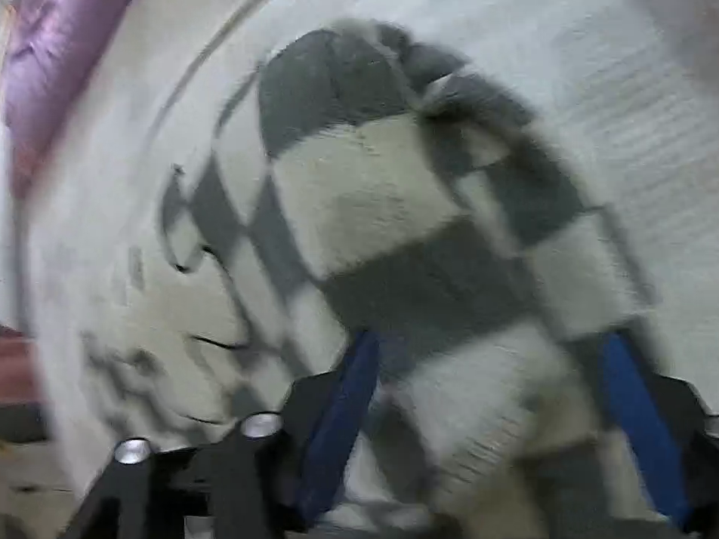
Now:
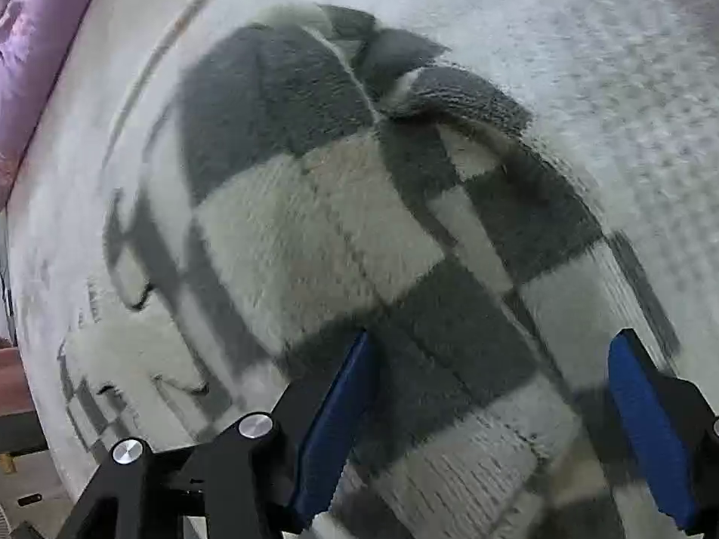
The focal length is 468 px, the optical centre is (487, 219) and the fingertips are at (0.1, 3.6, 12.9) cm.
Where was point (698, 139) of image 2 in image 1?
[675, 133]
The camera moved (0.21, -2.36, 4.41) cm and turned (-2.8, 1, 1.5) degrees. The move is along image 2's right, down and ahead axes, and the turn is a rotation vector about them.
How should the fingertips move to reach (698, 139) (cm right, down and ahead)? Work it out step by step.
Same point in image 1: (675, 133)
Lens distortion: large, but it mostly cancels out here
Without the rotation = (675, 133) rotated by (2.8, -1, -1.5) degrees = (665, 105)
Shift in y = 105 - 139 = -34 px
Pixels from centre = 105 - 219 = -114 px
Depth = (focal length * move down - pixels from centre * move ahead) / shift = (468 * (-2.36) - (-114) * 4.41) / (-34) = (-1104.48 - (-502.74)) / (-34) = -601.74 / (-34) = 17.7 cm
Right of the camera ~ 8.7 cm
Down from the camera ~ -3.3 cm
From the fingertips = (right, down, depth) - fingertips = (8.7, -3.3, 17.7) - (0.1, 3.6, 12.9) = (8.6, -6.9, 4.8) cm
Between the fingers? no
